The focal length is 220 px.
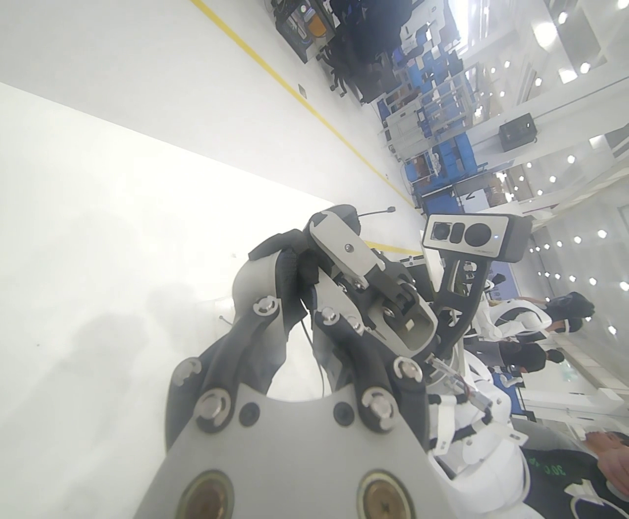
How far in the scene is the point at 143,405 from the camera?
0.242 meters

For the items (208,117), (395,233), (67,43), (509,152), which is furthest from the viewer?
(509,152)

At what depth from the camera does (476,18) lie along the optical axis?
484.0cm

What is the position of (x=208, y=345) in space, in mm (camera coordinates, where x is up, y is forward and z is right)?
(-126, 312, -135)

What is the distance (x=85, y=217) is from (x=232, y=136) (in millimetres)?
1367

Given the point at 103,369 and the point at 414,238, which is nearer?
the point at 103,369

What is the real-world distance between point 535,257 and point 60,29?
9320 mm

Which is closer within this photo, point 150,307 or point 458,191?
point 150,307

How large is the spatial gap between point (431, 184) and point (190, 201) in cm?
653.0

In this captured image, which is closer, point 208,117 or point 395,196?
point 208,117

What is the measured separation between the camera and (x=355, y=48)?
2.913 metres

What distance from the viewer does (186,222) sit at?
33.7 centimetres

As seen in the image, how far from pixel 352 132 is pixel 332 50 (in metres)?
0.988

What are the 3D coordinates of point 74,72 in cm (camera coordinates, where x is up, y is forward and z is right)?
(71.7, 84.5, -88.0)

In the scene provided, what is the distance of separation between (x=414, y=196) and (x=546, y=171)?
3.597m

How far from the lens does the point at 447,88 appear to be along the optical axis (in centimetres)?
483.0

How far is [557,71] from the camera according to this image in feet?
15.333

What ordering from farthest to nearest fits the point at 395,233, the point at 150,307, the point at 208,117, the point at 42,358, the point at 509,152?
the point at 509,152 → the point at 395,233 → the point at 208,117 → the point at 150,307 → the point at 42,358

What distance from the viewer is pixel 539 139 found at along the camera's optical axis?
4.953m

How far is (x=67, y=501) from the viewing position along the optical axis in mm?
188

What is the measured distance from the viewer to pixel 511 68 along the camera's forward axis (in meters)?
5.018

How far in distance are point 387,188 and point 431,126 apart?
2.279 meters

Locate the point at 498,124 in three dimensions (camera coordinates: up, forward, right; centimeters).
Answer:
(312.6, 511.9, 458.2)
